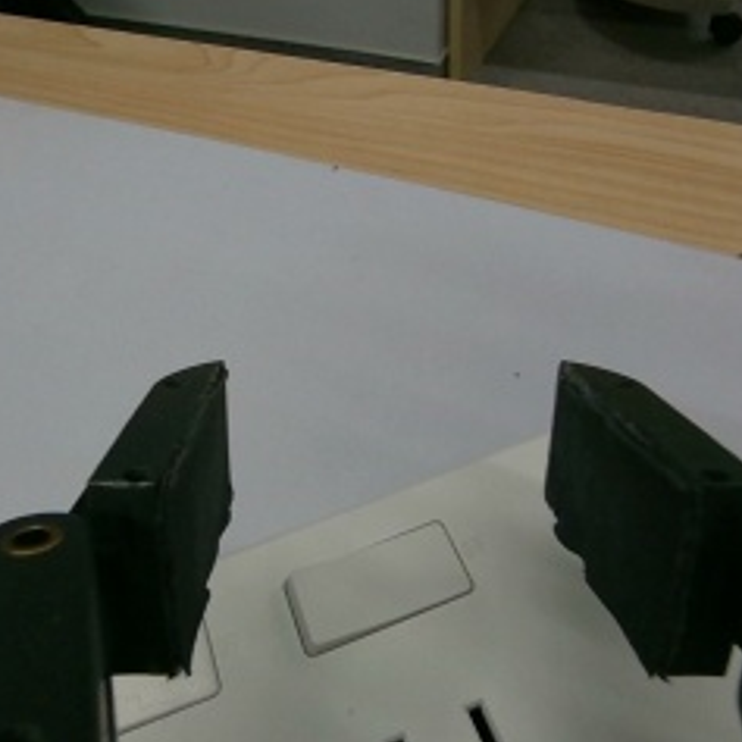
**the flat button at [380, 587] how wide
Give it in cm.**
1.3 cm

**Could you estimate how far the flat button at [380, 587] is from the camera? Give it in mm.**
113 mm

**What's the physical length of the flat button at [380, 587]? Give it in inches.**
1.2 in

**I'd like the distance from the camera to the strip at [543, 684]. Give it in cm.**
10.1 cm

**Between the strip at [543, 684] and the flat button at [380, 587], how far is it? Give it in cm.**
2.8 cm

